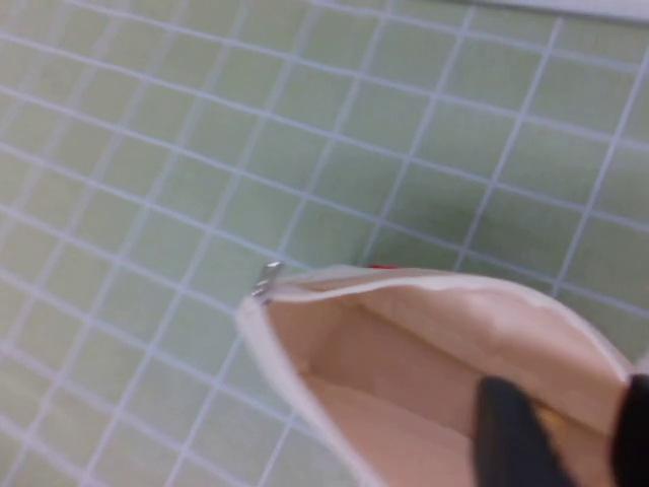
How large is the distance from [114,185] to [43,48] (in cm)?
14.2

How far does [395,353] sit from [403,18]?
20.5cm

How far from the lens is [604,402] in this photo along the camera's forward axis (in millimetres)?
273

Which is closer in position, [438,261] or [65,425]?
[438,261]

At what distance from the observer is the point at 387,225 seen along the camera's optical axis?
34.3 centimetres

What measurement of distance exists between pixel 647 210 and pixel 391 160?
0.437ft

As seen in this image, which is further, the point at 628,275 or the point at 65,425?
the point at 65,425

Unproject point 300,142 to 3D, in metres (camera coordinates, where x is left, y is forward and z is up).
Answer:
(0.013, 0.374, 0.070)

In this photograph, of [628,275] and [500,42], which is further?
[500,42]

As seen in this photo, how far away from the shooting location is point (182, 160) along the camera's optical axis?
0.396 m

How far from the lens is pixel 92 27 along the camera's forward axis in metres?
0.453

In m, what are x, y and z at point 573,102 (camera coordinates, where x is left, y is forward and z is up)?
(-0.134, 0.331, 0.082)

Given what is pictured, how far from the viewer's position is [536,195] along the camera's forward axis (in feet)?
1.063

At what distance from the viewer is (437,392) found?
30.4 centimetres

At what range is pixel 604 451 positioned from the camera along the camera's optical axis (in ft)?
0.910

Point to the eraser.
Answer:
[549, 416]

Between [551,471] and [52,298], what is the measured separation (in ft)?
1.216

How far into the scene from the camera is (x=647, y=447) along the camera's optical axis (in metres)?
0.108
